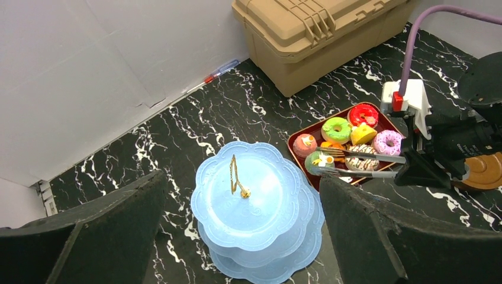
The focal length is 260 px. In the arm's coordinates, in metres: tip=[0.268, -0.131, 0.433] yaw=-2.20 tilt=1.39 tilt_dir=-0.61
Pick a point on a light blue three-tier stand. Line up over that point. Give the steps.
Light blue three-tier stand: at (251, 196)
Spot straight below the gripper: (264, 237)
Error right in the image ≈ -0.017 m
Error up in the image ≈ 0.057 m
Image right, in the arm's axes = (cos(yaw), sin(yaw)) = (cos(-2.20), sin(-2.20)) = (-0.589, -0.808)
Image up, in the arm's axes = (-sin(yaw), cos(yaw)) = (0.808, -0.589)
Move = error right × image right + error up × image up = -0.017 × (-0.589, -0.808) + 0.057 × (0.808, -0.589) = (0.056, -0.020) m
New position = tip + move = (0.268, -0.131) + (0.056, -0.020) = (0.324, -0.151) m
Distance to move = √(0.056² + (-0.020)²) = 0.059 m
Lined up already (within 0.02 m)? 0.059 ≥ 0.02, so no
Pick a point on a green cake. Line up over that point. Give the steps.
Green cake: at (318, 161)
Spot straight below the gripper: (264, 237)
Error right in the image ≈ 0.110 m
Error up in the image ≈ 0.165 m
Image right, in the arm's axes = (cos(yaw), sin(yaw)) = (cos(-2.20), sin(-2.20)) = (-0.589, -0.808)
Image up, in the arm's axes = (-sin(yaw), cos(yaw)) = (0.808, -0.589)
Move = error right × image right + error up × image up = 0.110 × (-0.589, -0.808) + 0.165 × (0.808, -0.589) = (0.069, -0.186) m
New position = tip + move = (0.268, -0.131) + (0.069, -0.186) = (0.337, -0.317) m
Distance to move = √(0.069² + (-0.186)²) = 0.198 m
Lined up already (within 0.02 m)? 0.198 ≥ 0.02, so no
